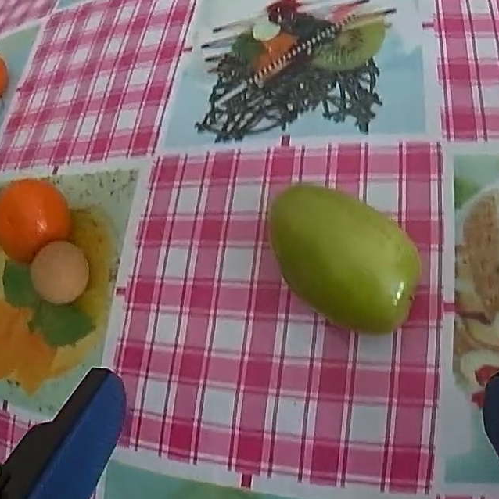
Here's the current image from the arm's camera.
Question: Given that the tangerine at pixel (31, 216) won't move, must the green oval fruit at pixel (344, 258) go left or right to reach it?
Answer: Left

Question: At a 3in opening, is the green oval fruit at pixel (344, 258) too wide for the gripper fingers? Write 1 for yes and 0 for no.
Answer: 0

